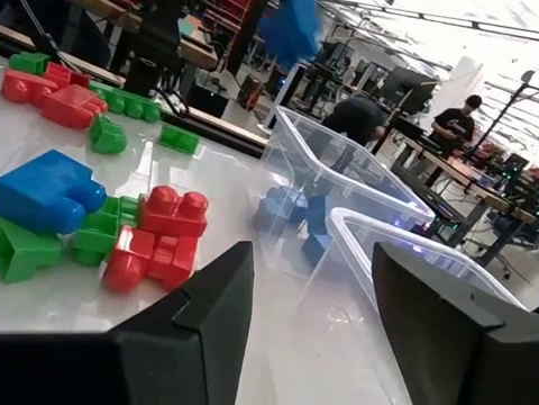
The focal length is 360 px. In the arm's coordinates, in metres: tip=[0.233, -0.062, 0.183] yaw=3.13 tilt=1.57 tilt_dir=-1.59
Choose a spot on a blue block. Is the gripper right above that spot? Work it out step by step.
Blue block: at (47, 195)
Where the gripper would land: below the picture
Error right in the picture ~ -0.144 m
Error up in the picture ~ 0.159 m
Picture right, in the arm's axes = (cos(yaw), sin(yaw)) = (cos(3.13), sin(3.13)) = (-1.000, 0.012)
Picture up, in the arm's axes = (-sin(yaw), cos(yaw)) = (-0.012, -1.000)
Move = error right * picture right + error up * picture up = -0.144 * (-1.000, 0.012) + 0.159 * (-0.012, -1.000) = (0.142, -0.161) m
New position = tip + move = (0.233, -0.062) + (0.142, -0.161) = (0.375, -0.223) m
Distance to move = sqrt(0.142**2 + (-0.161)**2) = 0.215 m
Lined up (within 0.02 m)? 0.215 >= 0.02, so no
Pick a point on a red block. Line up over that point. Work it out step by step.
Red block: at (172, 215)
Where the gripper would land: below the picture
Error right in the picture ~ -0.060 m
Error up in the picture ~ 0.234 m
Picture right, in the arm's axes = (cos(yaw), sin(yaw)) = (cos(3.13), sin(3.13)) = (-1.000, 0.012)
Picture up, in the arm's axes = (-sin(yaw), cos(yaw)) = (-0.012, -1.000)
Move = error right * picture right + error up * picture up = -0.060 * (-1.000, 0.012) + 0.234 * (-0.012, -1.000) = (0.057, -0.235) m
New position = tip + move = (0.233, -0.062) + (0.057, -0.235) = (0.290, -0.297) m
Distance to move = sqrt(0.057**2 + (-0.235)**2) = 0.242 m
Already lined up (within 0.02 m)? 0.242 >= 0.02, so no
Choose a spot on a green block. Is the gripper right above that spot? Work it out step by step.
Green block: at (23, 251)
Where the gripper would land: below the picture
Error right in the picture ~ -0.137 m
Error up in the picture ~ 0.133 m
Picture right, in the arm's axes = (cos(yaw), sin(yaw)) = (cos(3.13), sin(3.13)) = (-1.000, 0.012)
Picture up, in the arm's axes = (-sin(yaw), cos(yaw)) = (-0.012, -1.000)
Move = error right * picture right + error up * picture up = -0.137 * (-1.000, 0.012) + 0.133 * (-0.012, -1.000) = (0.135, -0.135) m
New position = tip + move = (0.233, -0.062) + (0.135, -0.135) = (0.368, -0.197) m
Distance to move = sqrt(0.135**2 + (-0.135)**2) = 0.191 m
Lined up (within 0.02 m)? 0.191 >= 0.02, so no
